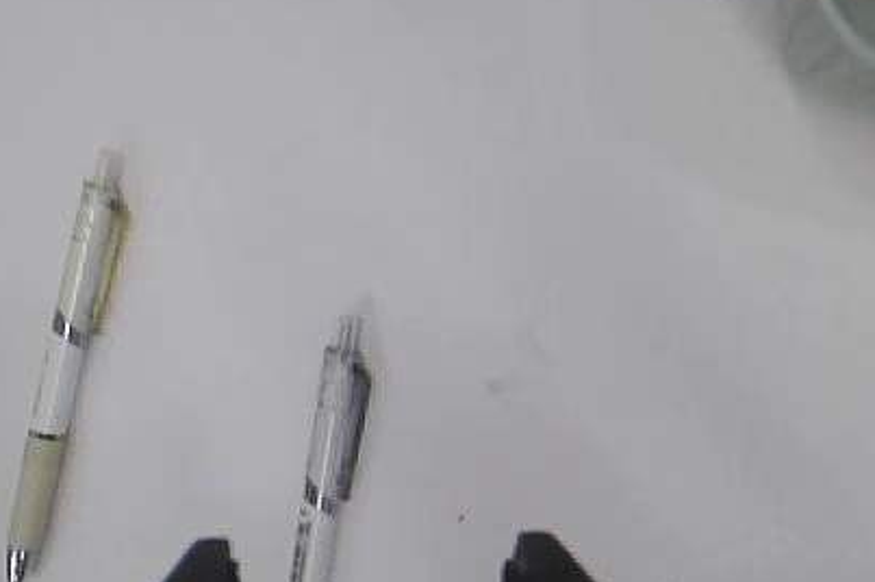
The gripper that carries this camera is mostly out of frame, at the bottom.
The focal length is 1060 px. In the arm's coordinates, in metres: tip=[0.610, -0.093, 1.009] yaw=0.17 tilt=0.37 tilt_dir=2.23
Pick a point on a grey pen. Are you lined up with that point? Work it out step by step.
Grey pen: at (322, 494)
Where the gripper would land: (476, 351)
Offset right in the image ≈ -0.047 m
Offset up in the image ≈ -0.044 m
Image right, in the arm's axes = (cos(yaw), sin(yaw)) = (cos(0.17), sin(0.17)) = (0.986, 0.169)
Image up, in the arm's axes = (-sin(yaw), cos(yaw)) = (-0.169, 0.986)
Move = offset right × image right + offset up × image up = -0.047 × (0.986, 0.169) + (-0.044) × (-0.169, 0.986) = (-0.039, -0.051) m
New position = tip + move = (0.610, -0.093) + (-0.039, -0.051) = (0.571, -0.144) m
Distance to move = √((-0.039)² + (-0.051)²) = 0.064 m
Lined up (within 0.02 m)? 0.064 ≥ 0.02, so no
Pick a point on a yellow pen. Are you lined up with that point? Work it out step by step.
Yellow pen: at (64, 352)
Where the gripper would land: (476, 351)
Offset right in the image ≈ -0.133 m
Offset up in the image ≈ -0.001 m
Image right, in the arm's axes = (cos(yaw), sin(yaw)) = (cos(0.17), sin(0.17)) = (0.986, 0.169)
Image up, in the arm's axes = (-sin(yaw), cos(yaw)) = (-0.169, 0.986)
Move = offset right × image right + offset up × image up = -0.133 × (0.986, 0.169) + (-0.001) × (-0.169, 0.986) = (-0.131, -0.023) m
New position = tip + move = (0.610, -0.093) + (-0.131, -0.023) = (0.479, -0.116) m
Distance to move = √((-0.131)² + (-0.023)²) = 0.133 m
Lined up (within 0.02 m)? 0.133 ≥ 0.02, so no
